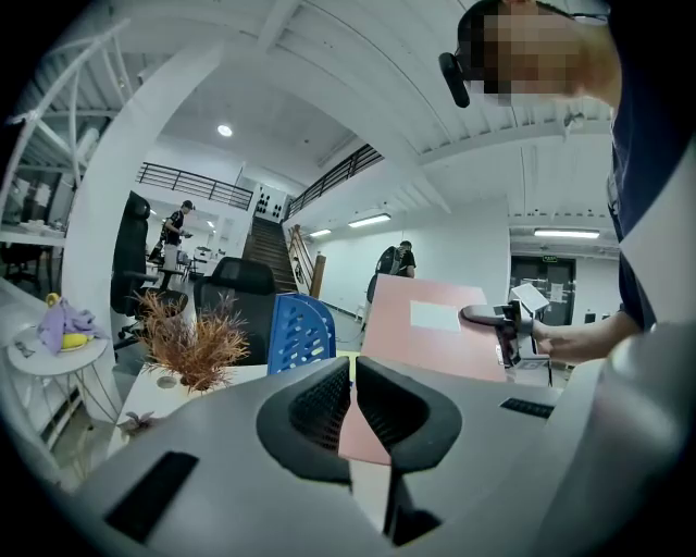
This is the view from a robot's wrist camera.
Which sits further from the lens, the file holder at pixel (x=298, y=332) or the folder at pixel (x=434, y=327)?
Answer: The file holder
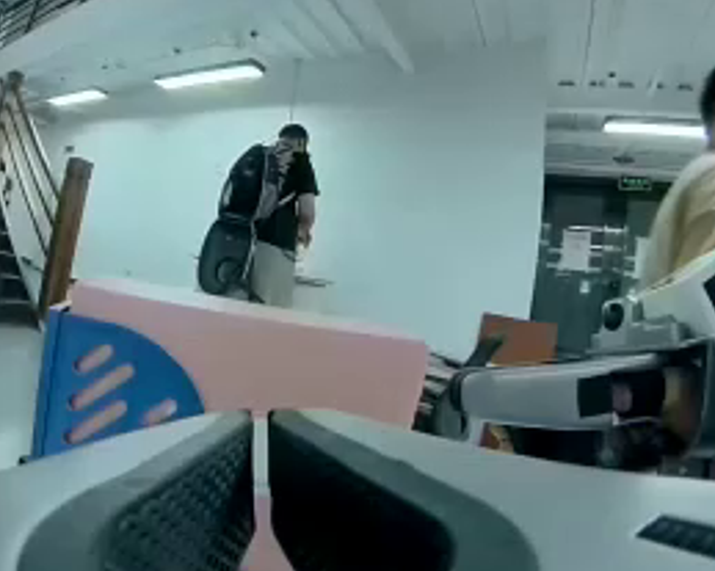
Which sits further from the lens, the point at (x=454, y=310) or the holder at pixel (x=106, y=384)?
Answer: The point at (x=454, y=310)
